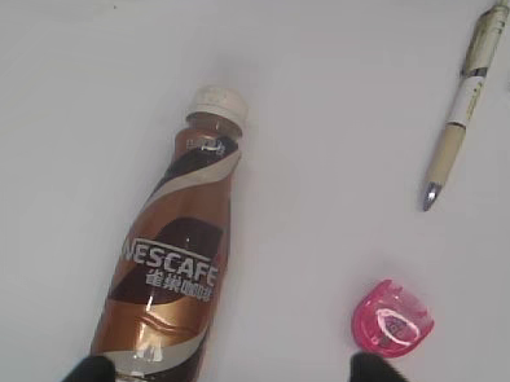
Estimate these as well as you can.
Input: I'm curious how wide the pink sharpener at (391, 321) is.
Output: approx. 1.6 inches
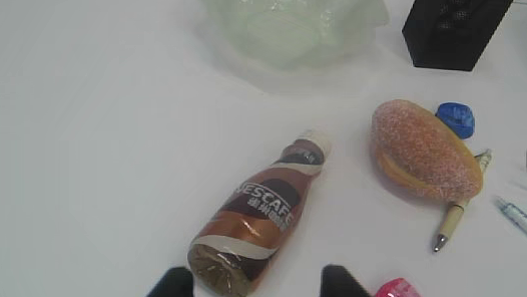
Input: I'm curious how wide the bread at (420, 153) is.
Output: approx. 2.5 inches
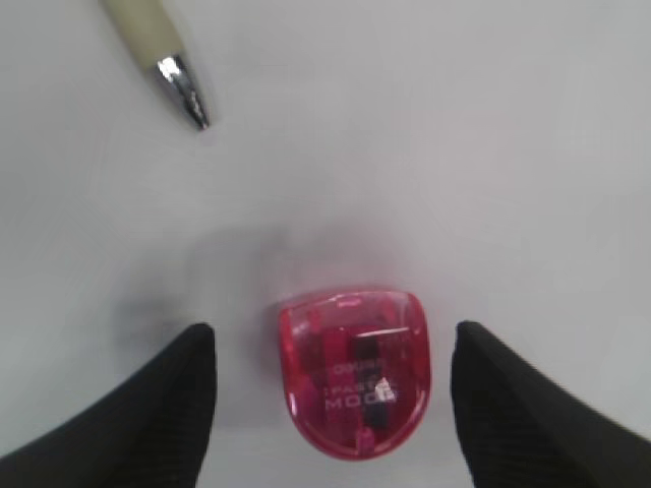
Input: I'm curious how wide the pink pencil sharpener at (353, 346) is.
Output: approx. 1.3 inches
